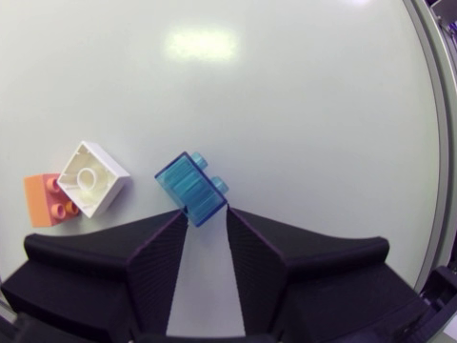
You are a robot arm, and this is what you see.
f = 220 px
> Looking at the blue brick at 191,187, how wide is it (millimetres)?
roughly 19 millimetres
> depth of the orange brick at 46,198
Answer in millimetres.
roughly 98 millimetres
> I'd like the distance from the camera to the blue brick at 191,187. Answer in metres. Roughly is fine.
roughly 0.10 metres
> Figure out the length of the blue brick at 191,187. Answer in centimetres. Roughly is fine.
roughly 3 centimetres
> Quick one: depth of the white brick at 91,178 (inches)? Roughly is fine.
roughly 4 inches
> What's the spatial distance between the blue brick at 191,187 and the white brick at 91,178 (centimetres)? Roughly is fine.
roughly 6 centimetres
